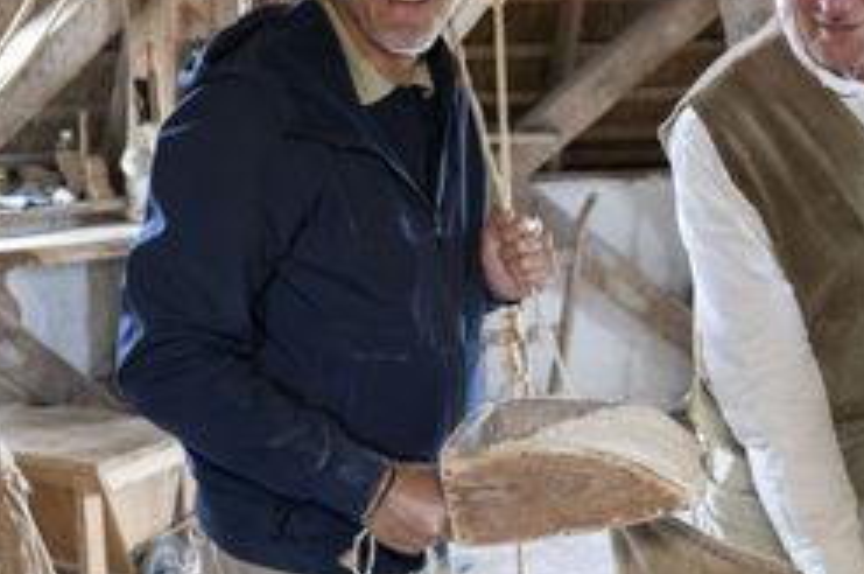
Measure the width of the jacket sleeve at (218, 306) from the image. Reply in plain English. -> About 17 centimeters across.
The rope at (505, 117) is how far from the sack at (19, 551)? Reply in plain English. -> roughly 169 centimeters
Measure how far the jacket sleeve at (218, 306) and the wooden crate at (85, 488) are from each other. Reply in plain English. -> ~213 centimeters
